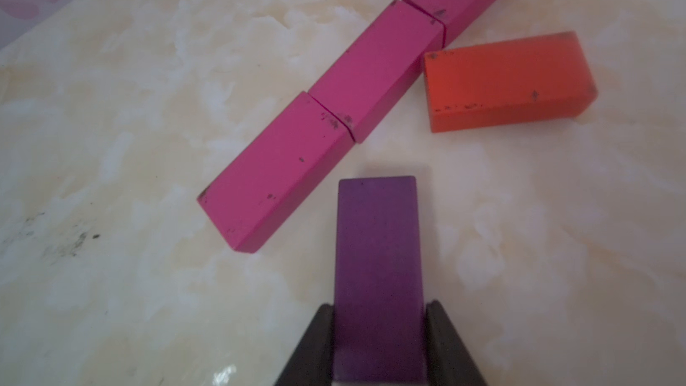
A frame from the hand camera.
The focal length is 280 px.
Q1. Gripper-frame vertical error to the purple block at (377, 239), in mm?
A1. 23 millimeters up

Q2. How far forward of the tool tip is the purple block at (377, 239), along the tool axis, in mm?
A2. around 11 millimeters

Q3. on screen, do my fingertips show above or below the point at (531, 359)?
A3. above

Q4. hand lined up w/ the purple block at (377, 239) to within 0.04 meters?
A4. yes

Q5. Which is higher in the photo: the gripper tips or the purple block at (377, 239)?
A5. the purple block at (377, 239)

